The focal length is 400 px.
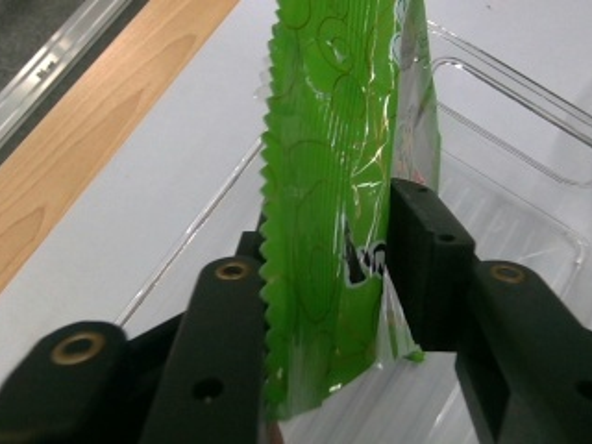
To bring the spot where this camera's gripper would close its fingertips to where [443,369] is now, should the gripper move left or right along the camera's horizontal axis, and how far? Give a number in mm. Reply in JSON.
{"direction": "right", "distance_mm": 62}

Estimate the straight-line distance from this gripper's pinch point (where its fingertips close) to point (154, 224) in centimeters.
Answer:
14.2

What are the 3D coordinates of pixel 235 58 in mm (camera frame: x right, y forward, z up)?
(-35, 239, 97)

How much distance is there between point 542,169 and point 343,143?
18.9 cm

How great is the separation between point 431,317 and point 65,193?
0.237 metres

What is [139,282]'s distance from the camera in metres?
0.213

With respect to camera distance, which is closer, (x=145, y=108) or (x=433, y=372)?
(x=433, y=372)

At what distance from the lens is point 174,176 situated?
225mm

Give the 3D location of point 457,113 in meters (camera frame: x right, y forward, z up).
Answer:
(0.094, 0.226, 0.062)

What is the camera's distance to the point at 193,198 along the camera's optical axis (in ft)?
0.727

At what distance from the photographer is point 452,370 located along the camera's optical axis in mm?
194

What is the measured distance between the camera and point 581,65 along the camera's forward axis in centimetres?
23.0

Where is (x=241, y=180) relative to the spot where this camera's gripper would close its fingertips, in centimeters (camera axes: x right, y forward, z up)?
(-4.1, 11.5, 1.8)

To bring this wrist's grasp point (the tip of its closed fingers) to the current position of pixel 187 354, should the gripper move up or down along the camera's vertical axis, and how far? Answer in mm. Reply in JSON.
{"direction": "down", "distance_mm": 23}

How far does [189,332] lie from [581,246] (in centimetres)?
22.3

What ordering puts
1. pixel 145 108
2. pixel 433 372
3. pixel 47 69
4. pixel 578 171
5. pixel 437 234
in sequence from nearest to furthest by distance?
1. pixel 437 234
2. pixel 433 372
3. pixel 578 171
4. pixel 145 108
5. pixel 47 69

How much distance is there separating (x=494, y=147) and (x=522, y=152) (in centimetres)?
1.6

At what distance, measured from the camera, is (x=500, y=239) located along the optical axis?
8.19 inches

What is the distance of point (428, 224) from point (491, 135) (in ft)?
0.565

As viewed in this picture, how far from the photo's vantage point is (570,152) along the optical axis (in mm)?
218

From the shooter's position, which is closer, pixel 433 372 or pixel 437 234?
pixel 437 234

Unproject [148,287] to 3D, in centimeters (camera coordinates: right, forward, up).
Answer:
(-7.6, 21.2, -3.4)

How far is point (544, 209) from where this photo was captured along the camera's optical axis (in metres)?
0.211

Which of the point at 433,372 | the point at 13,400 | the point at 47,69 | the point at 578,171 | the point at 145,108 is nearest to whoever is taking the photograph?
the point at 13,400

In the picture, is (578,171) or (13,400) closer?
(13,400)

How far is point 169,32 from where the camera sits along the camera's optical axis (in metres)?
0.269

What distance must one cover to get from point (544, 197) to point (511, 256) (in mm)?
40
